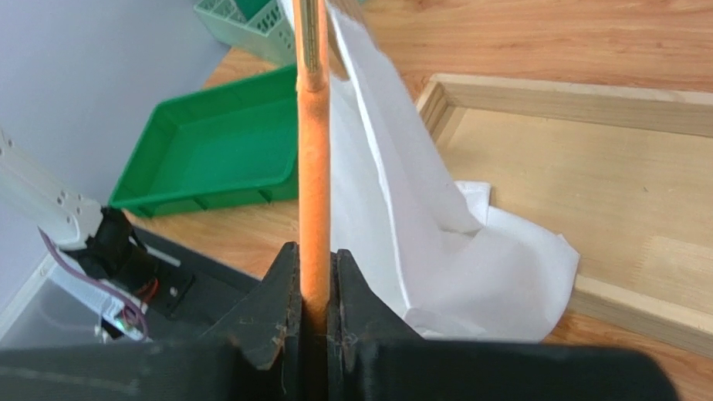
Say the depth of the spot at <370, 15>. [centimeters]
91.3 centimeters
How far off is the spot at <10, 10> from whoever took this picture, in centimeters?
79.3 centimeters
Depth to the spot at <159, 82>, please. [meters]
1.030 meters
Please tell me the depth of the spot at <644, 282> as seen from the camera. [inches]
18.4 inches
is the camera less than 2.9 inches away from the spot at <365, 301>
no
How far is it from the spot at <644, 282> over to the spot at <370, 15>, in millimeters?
652 millimeters
